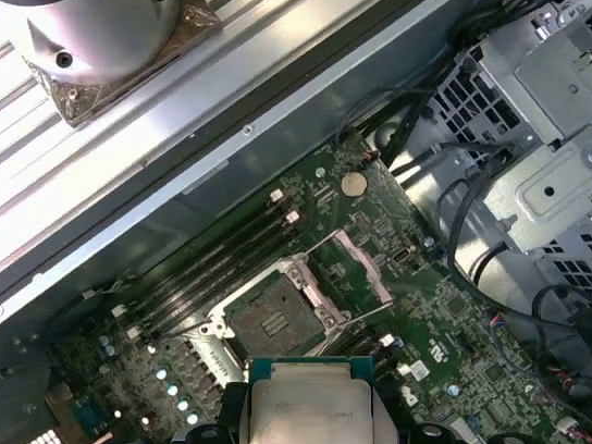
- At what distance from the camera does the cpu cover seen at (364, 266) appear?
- 337 millimeters.
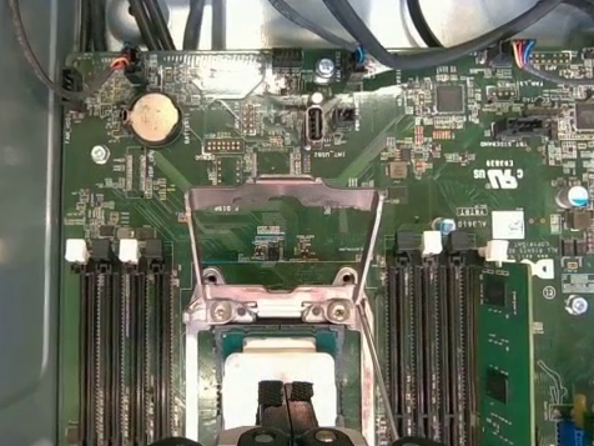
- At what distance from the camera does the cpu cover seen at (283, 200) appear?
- 203 millimeters.
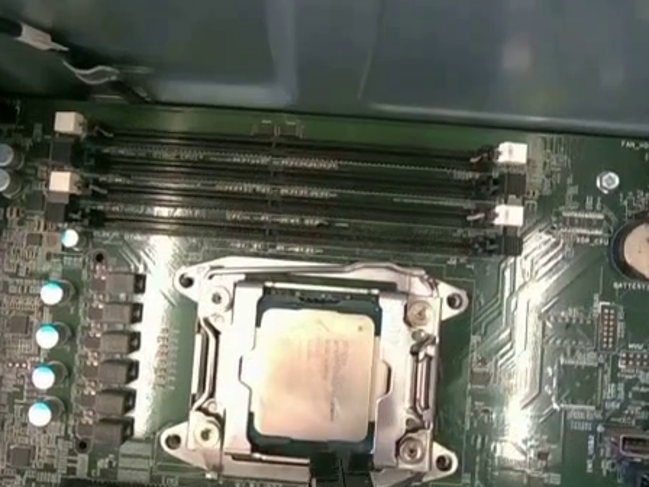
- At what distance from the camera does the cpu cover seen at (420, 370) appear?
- 194 millimeters.
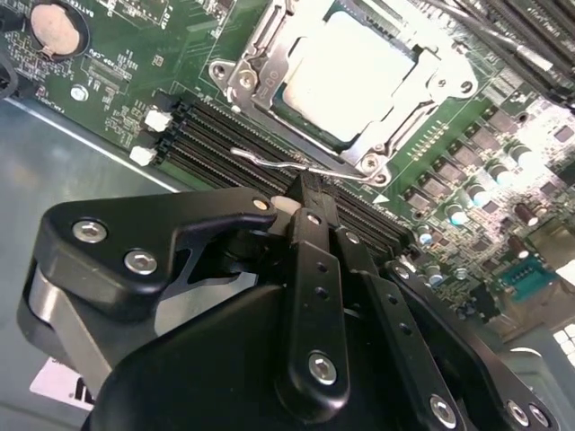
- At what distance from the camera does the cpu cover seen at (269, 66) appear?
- 150 millimeters.
